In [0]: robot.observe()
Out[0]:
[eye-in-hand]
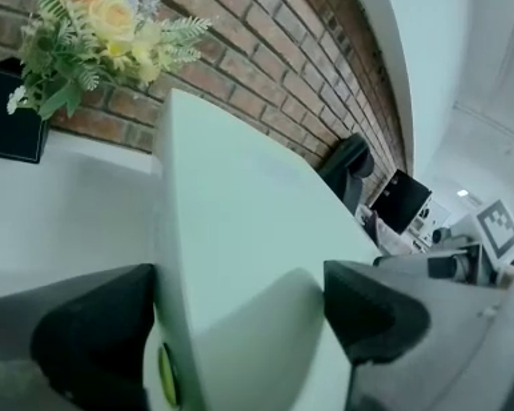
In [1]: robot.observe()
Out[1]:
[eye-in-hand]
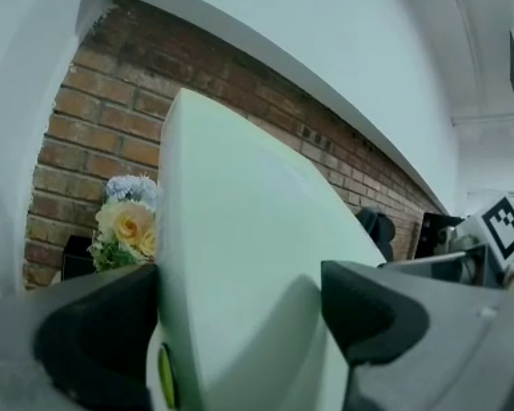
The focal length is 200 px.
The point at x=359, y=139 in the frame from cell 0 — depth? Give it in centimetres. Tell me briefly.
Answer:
Looks like 74.3 cm.
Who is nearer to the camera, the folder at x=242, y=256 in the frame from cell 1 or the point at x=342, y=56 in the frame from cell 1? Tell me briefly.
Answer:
The folder at x=242, y=256 in the frame from cell 1, I think.
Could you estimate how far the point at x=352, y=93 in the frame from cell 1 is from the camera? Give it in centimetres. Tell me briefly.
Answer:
It's about 56.2 cm away.
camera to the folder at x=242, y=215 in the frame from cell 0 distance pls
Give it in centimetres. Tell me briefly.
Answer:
The camera is 10.0 cm from the folder at x=242, y=215 in the frame from cell 0.
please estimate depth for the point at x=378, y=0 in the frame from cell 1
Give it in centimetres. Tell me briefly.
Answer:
Looks like 57.9 cm.
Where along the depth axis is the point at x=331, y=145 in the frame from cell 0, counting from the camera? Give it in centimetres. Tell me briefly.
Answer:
Around 83.2 cm.
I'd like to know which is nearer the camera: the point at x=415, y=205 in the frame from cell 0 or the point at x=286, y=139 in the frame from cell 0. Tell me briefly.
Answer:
The point at x=286, y=139 in the frame from cell 0 is the nearer one.
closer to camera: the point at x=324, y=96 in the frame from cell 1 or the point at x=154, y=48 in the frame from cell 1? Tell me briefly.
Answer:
The point at x=154, y=48 in the frame from cell 1, it seems.
